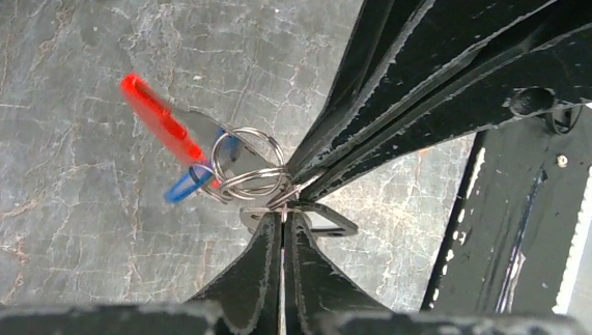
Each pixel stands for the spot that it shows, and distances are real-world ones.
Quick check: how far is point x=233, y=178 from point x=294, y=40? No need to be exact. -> roughly 22 cm
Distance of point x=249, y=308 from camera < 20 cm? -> yes
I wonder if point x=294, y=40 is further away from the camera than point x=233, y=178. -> yes
